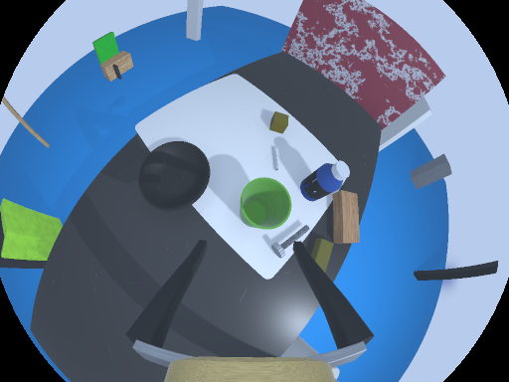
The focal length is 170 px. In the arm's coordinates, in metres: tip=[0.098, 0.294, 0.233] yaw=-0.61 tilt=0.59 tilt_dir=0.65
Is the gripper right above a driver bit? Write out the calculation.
Driver bit: at (274, 158)
Going straight down, the gripper lands at: (234, 244)
Offset right in the image ≈ 0.074 m
Offset up in the image ≈ 0.170 m
Image right, in the arm's axes = (cos(yaw), sin(yaw)) = (cos(-0.61), sin(-0.61)) = (0.820, -0.573)
Image up, in the arm's axes = (-sin(yaw), cos(yaw)) = (0.573, 0.820)
Move = offset right × image right + offset up × image up = 0.074 × (0.820, -0.573) + 0.170 × (0.573, 0.820) = (0.158, 0.097) m
Goal = tip + move = (0.098, 0.294) + (0.158, 0.097) = (0.256, 0.391) m
Distance to move = √(0.158² + 0.097²) = 0.185 m
Lined up (within 0.02 m)? 0.185 ≥ 0.02, so no
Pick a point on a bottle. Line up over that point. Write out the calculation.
Bottle: at (324, 180)
Going straight down, the gripper lands at: (234, 244)
Offset right in the image ≈ 0.136 m
Offset up in the image ≈ 0.101 m
Image right, in the arm's axes = (cos(yaw), sin(yaw)) = (cos(-0.61), sin(-0.61)) = (0.820, -0.573)
Image up, in the arm's axes = (-sin(yaw), cos(yaw)) = (0.573, 0.820)
Move = offset right × image right + offset up × image up = 0.136 × (0.820, -0.573) + 0.101 × (0.573, 0.820) = (0.169, 0.005) m
Goal = tip + move = (0.098, 0.294) + (0.169, 0.005) = (0.267, 0.299) m
Distance to move = √(0.169² + 0.005²) = 0.169 m
Lined up before moving (within 0.02 m)? 0.169 ≥ 0.02, so no
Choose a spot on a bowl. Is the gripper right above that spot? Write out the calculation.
Bowl: at (174, 175)
Going straight down, the gripper lands at: (234, 244)
Offset right in the image ≈ -0.117 m
Offset up in the image ≈ 0.116 m
Image right, in the arm's axes = (cos(yaw), sin(yaw)) = (cos(-0.61), sin(-0.61)) = (0.820, -0.573)
Image up, in the arm's axes = (-sin(yaw), cos(yaw)) = (0.573, 0.820)
Move = offset right × image right + offset up × image up = -0.117 × (0.820, -0.573) + 0.116 × (0.573, 0.820) = (-0.029, 0.162) m
Goal = tip + move = (0.098, 0.294) + (-0.029, 0.162) = (0.069, 0.456) m
Distance to move = √((-0.029)² + 0.162²) = 0.165 m
Lined up (within 0.02 m)? 0.165 ≥ 0.02, so no
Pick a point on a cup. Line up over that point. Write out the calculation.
Cup: at (264, 204)
Going straight down, the gripper lands at: (234, 244)
Offset right in the image ≈ 0.050 m
Offset up in the image ≈ 0.072 m
Image right, in the arm's axes = (cos(yaw), sin(yaw)) = (cos(-0.61), sin(-0.61)) = (0.820, -0.573)
Image up, in the arm's axes = (-sin(yaw), cos(yaw)) = (0.573, 0.820)
Move = offset right × image right + offset up × image up = 0.050 × (0.820, -0.573) + 0.072 × (0.573, 0.820) = (0.082, 0.030) m
Goal = tip + move = (0.098, 0.294) + (0.082, 0.030) = (0.180, 0.324) m
Distance to move = √(0.082² + 0.030²) = 0.087 m
Lined up before moving (within 0.02 m)? 0.087 ≥ 0.02, so no
